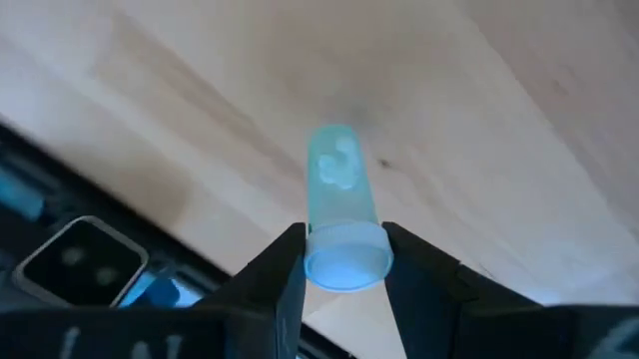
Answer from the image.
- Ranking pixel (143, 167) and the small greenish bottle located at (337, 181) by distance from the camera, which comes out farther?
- Pixel (143, 167) lies farther out.
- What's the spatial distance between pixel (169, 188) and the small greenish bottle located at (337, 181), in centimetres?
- Roughly 11.3 centimetres.
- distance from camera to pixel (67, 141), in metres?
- Pixel (67, 141) sits about 0.171 metres away.
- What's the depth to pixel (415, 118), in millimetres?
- About 145 millimetres from the camera.
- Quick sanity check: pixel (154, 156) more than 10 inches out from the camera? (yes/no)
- no
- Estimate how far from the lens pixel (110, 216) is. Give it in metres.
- 0.185 metres, roughly.
